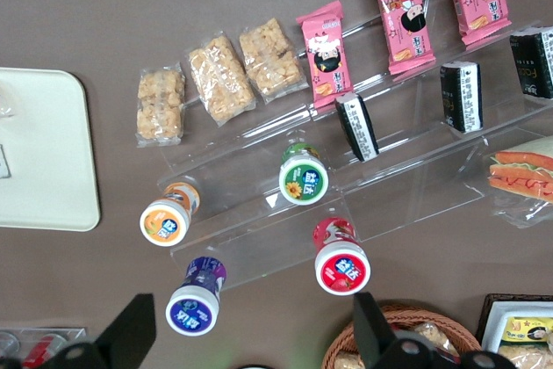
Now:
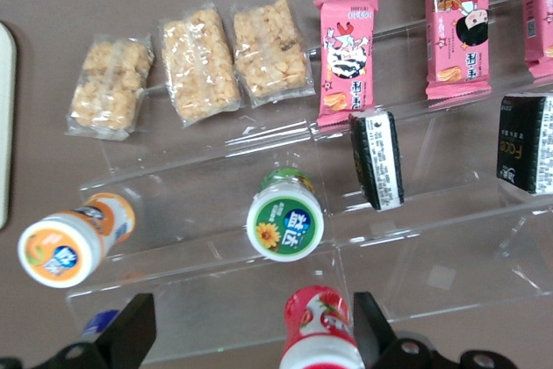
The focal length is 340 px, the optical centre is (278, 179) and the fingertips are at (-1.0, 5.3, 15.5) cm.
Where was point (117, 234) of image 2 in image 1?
[192, 208]
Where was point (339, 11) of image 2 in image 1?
[315, 25]
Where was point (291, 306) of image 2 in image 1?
[316, 232]
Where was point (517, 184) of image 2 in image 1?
[455, 127]
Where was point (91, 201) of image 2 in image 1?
[170, 190]
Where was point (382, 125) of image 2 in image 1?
[355, 105]
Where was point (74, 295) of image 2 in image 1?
[174, 251]
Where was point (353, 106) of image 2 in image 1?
[337, 90]
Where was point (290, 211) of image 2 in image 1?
[305, 172]
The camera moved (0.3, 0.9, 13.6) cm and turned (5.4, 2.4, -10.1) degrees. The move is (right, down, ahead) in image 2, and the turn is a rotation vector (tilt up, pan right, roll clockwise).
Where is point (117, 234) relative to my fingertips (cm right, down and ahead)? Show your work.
Same point in image 1: (192, 208)
Lens distortion: small
Without the rotation = (192, 208) rotated by (-5.4, -2.4, 10.1) degrees = (169, 224)
Parallax in x = 169 - 117 = 52 px
Pixels from centre = 169 - 278 = -109 px
Depth = (focal length * move right - pixels from centre * move ahead) / parallax = (340 * 0.3 - (-109) * 13.6) / 52 = (102 - (-1482.4)) / 52 = 1584.4 / 52 = 30.5 cm
Right of the camera: about -14.6 cm
Down from the camera: about 4.9 cm
Offset = (right, down, depth) - fingertips = (-14.6, 4.9, 30.5) - (-1.0, 5.3, 15.5) = (-13.6, -0.4, 15.0) cm
Between the fingers? no
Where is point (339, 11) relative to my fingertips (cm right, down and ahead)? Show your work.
Same point in image 1: (315, 25)
Lens distortion: small
Without the rotation = (315, 25) rotated by (-5.4, -2.4, 10.1) degrees = (322, 70)
Parallax in y = 70 - 11 = 59 px
Pixels from centre = 70 - 179 = -109 px
Depth = (focal length * move down - pixels from centre * move ahead) / parallax = (340 * 0.9 - (-109) * 13.6) / 59 = (306 - (-1482.4)) / 59 = 1788.4 / 59 = 30.3 cm
Right of the camera = (x - centre x) * depth / focal length = (339 - 278) * 30.3 / 340 = 5.4 cm
Down from the camera = (y - centre y) * depth / focal length = (11 - 179) * 30.3 / 340 = -15.0 cm
Offset = (right, down, depth) - fingertips = (5.4, -15.0, 30.3) - (-1.0, 5.3, 15.5) = (6.4, -20.3, 14.8) cm
Between the fingers? no
